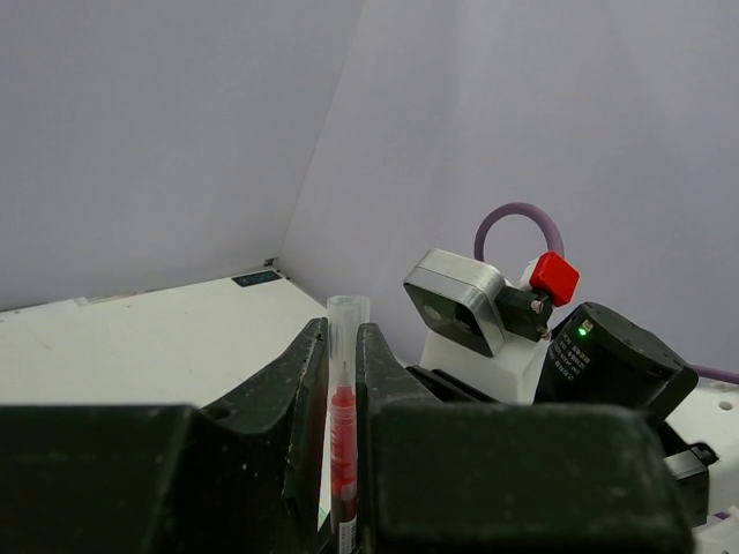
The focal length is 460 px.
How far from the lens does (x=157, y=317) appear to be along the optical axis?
66.7 centimetres

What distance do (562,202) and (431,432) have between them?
716 mm

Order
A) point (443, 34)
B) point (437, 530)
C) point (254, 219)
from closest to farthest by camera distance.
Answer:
point (437, 530) → point (443, 34) → point (254, 219)

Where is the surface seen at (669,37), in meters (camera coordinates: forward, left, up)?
(0.568, -0.390, 0.309)

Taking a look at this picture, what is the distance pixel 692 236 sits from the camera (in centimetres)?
59.3

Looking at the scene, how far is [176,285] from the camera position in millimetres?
800

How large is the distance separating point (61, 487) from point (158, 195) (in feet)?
2.345

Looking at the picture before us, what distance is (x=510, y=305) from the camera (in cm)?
18.2

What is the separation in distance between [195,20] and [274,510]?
65.7cm

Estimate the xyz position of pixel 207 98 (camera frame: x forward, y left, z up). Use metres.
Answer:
(0.648, 0.221, 0.263)

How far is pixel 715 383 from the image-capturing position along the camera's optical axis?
294 millimetres

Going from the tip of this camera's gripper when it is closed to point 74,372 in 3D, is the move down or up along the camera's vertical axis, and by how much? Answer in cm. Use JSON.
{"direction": "down", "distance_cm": 9.0}

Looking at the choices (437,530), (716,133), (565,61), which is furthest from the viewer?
(565,61)

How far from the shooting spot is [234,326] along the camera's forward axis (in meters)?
0.721

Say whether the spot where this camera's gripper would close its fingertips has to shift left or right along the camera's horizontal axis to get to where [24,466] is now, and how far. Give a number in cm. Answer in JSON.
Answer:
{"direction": "left", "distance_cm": 1.9}

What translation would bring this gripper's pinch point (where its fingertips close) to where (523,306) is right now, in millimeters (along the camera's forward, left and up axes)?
(31, -70, 7)

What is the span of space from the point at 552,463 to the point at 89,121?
0.644 metres

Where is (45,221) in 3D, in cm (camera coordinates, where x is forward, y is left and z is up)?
(56.2, 39.5, 7.5)

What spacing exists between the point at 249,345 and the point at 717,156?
67.9 cm

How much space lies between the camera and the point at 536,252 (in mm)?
708

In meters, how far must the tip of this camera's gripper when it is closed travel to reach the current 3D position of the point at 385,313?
0.727

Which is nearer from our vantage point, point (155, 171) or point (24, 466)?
point (24, 466)

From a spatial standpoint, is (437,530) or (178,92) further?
(178,92)

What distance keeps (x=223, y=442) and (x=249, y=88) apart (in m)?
0.742

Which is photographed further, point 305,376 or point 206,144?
point 206,144

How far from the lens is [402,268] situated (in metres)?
0.837

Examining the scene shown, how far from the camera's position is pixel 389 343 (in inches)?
34.50
